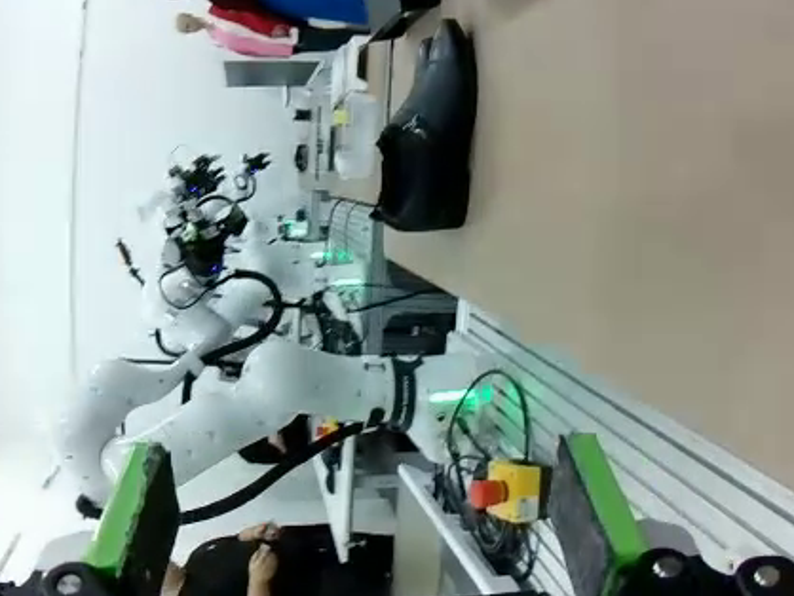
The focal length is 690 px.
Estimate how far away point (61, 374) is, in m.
5.00
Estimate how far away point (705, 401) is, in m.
0.37
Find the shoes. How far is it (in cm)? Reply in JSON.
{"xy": [432, 139], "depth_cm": 80.5}
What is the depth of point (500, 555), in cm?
95.3
